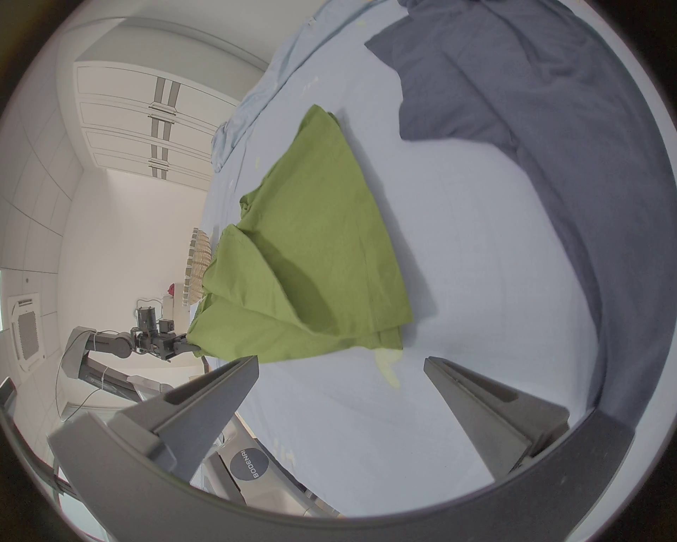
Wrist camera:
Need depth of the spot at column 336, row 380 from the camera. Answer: 5.5 inches.
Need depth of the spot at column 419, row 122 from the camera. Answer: 4.2 inches.
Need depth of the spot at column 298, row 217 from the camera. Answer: 7.4 inches.
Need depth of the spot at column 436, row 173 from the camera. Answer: 4.1 inches.
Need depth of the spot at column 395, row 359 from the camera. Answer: 4.3 inches.
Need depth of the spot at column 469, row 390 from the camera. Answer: 2.0 inches.
